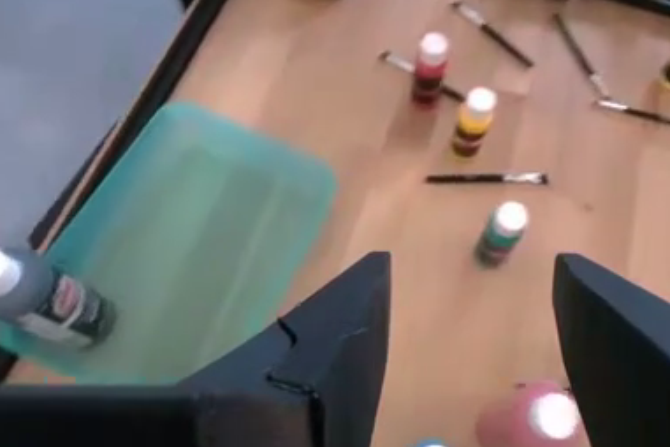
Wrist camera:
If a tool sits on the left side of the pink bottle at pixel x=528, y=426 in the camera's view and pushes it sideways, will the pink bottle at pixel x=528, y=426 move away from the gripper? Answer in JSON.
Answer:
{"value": "yes"}
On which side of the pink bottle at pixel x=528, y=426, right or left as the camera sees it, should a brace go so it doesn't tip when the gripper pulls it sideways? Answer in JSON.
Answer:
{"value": "left"}
